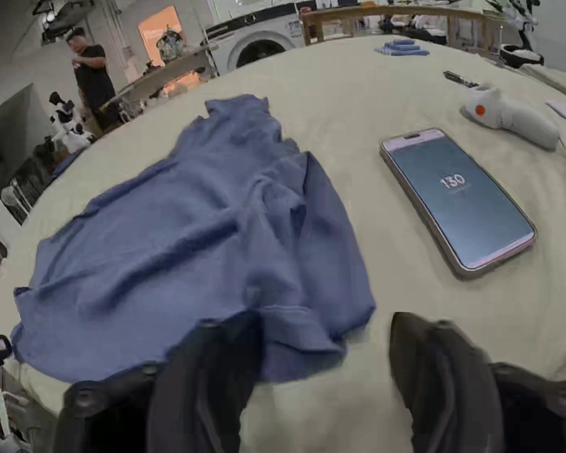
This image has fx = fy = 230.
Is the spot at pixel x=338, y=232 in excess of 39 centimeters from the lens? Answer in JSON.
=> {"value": false}
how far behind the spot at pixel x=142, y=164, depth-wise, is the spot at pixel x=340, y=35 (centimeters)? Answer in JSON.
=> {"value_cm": 149.7}
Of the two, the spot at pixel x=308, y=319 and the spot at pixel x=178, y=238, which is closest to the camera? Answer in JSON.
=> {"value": "spot at pixel x=308, y=319"}
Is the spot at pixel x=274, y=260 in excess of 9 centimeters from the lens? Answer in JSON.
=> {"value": true}
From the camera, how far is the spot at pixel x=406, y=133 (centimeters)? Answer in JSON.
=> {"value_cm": 21.1}
